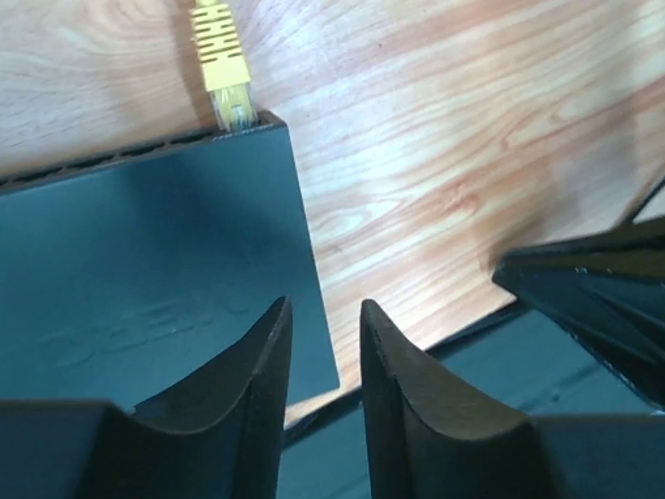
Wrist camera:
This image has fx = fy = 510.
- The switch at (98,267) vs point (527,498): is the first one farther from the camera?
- Yes.
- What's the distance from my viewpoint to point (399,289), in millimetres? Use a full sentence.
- The camera is separated from point (399,289) by 211 mm.
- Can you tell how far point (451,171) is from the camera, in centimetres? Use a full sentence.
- The range from the camera to point (451,171) is 19.8 cm.
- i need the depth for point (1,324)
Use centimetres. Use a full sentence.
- From the viewpoint of this photo, point (1,324) is 14.1 cm away.
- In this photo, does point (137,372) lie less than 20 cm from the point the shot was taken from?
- Yes.
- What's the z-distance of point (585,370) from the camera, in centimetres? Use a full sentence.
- The range from the camera to point (585,370) is 26.2 cm.
